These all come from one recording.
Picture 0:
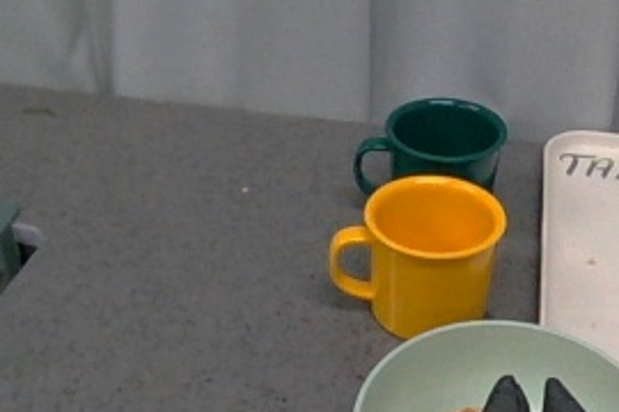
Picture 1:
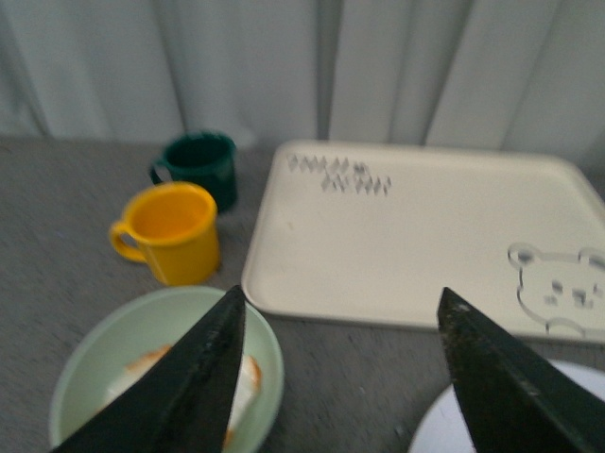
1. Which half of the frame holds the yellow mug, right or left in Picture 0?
right
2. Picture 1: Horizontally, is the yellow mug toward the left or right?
left
